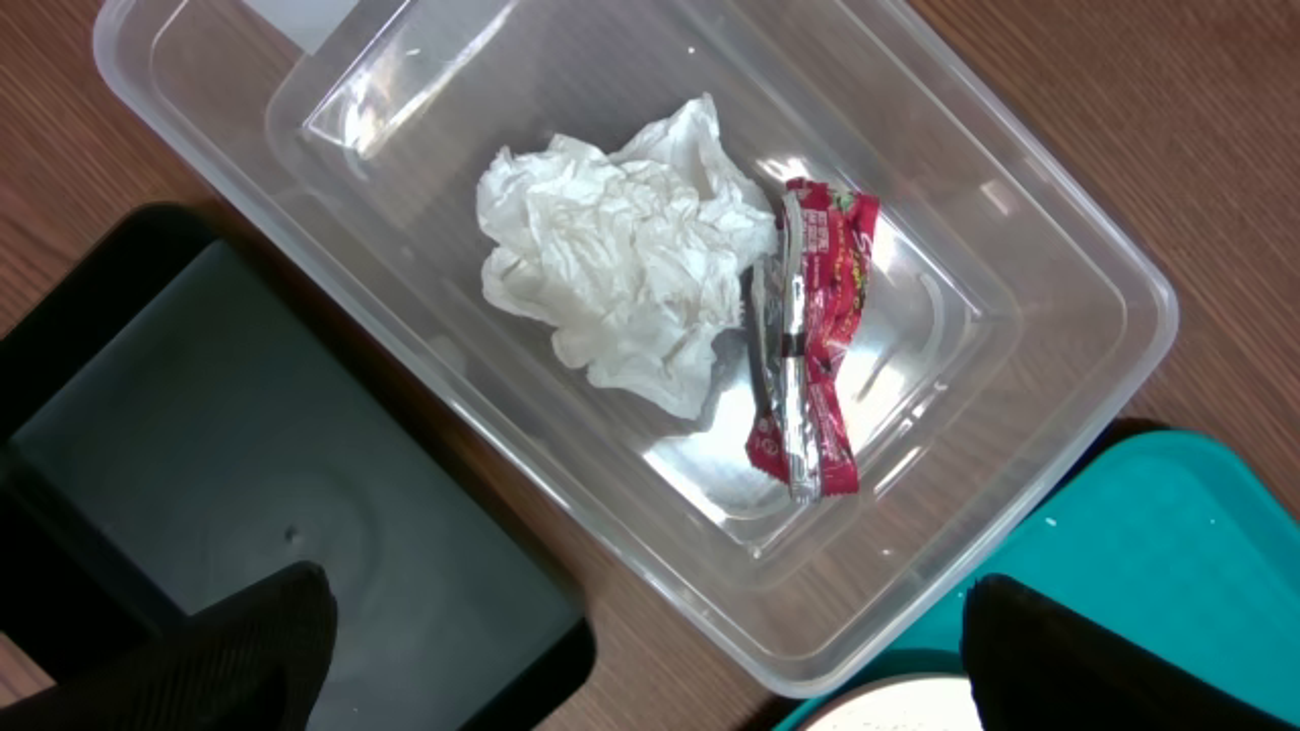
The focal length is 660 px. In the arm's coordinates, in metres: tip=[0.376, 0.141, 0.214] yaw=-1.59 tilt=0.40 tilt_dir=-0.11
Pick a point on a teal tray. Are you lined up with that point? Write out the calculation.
Teal tray: at (1158, 547)
Where the gripper would land: (635, 411)
Offset right in the picture ≈ 0.260 m
Offset up in the picture ≈ -0.067 m
Picture right, in the arm's axes = (cos(yaw), sin(yaw)) = (cos(-1.59), sin(-1.59)) = (-0.019, -1.000)
Picture up, in the arm's axes = (-sin(yaw), cos(yaw)) = (1.000, -0.019)
Move = offset right * picture right + offset up * picture up = 0.260 * (-0.019, -1.000) + (-0.067) * (1.000, -0.019) = (-0.072, -0.259) m
Goal = tip + move = (0.376, 0.141) + (-0.072, -0.259) = (0.304, -0.118) m
Length of the move = sqrt((-0.072)^2 + (-0.259)^2) = 0.269 m
Lined up (within 0.02 m)? 0.269 >= 0.02, so no
